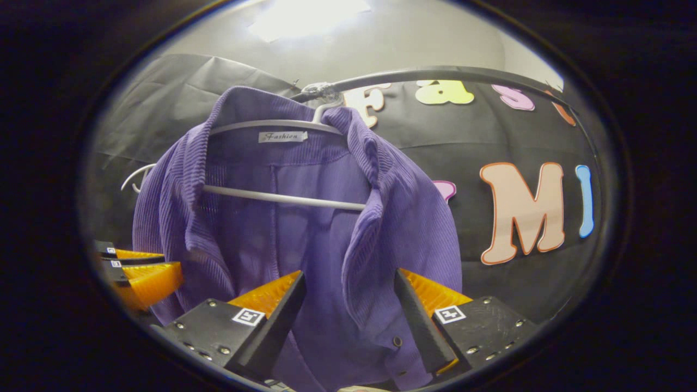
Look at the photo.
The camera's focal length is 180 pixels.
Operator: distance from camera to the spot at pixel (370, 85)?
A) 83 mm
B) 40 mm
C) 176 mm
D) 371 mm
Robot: C
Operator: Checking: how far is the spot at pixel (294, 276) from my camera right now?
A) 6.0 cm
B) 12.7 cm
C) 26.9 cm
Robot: B
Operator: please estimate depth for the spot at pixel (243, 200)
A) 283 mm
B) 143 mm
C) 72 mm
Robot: B
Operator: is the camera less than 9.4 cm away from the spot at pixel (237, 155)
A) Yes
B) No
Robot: B
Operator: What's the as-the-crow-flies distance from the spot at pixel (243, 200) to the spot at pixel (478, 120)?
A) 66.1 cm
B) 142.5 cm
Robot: A
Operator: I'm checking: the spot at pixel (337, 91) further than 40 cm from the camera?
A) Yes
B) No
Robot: B
